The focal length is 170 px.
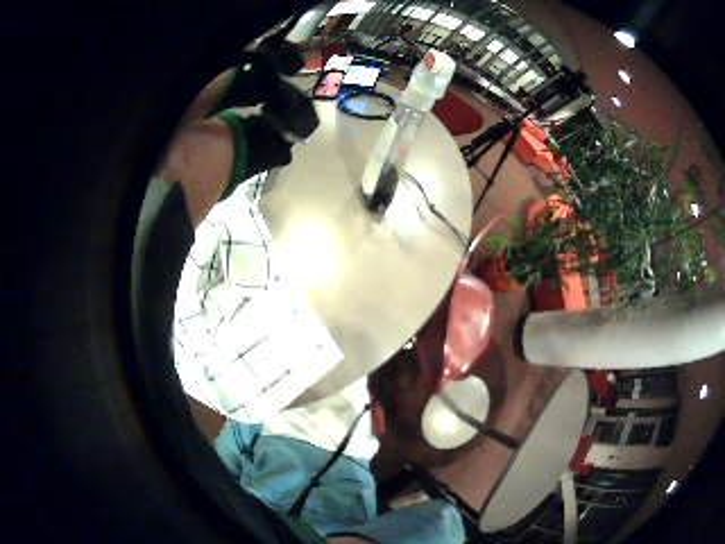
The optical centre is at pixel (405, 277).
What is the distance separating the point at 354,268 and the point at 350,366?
146 millimetres

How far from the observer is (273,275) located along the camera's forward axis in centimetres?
20.2

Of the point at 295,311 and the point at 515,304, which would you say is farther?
the point at 515,304

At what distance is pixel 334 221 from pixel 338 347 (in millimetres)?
197

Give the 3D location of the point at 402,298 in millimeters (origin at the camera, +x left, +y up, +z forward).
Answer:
(5, -32, 272)

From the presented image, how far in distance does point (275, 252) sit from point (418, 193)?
28.2 cm

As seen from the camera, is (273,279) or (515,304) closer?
(273,279)

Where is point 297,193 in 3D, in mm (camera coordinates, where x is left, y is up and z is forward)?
(185, 145, 244)

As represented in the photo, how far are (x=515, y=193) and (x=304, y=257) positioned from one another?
7.144 feet

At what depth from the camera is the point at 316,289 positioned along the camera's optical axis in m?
0.231

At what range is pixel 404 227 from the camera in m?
0.301

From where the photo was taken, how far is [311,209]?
249 millimetres

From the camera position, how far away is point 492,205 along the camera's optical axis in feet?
4.700

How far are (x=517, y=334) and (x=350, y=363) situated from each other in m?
1.669

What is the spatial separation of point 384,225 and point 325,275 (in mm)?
129

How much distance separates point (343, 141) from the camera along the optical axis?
29.3cm

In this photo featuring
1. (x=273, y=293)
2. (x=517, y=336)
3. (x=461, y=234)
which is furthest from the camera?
(x=517, y=336)

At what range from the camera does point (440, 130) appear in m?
0.411

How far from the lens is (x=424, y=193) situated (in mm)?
300

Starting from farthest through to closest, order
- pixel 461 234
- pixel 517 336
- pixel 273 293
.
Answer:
pixel 517 336 → pixel 461 234 → pixel 273 293

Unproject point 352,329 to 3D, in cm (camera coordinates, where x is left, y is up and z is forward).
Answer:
(7.7, -7.5, 23.7)

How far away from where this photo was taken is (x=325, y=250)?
0.246m
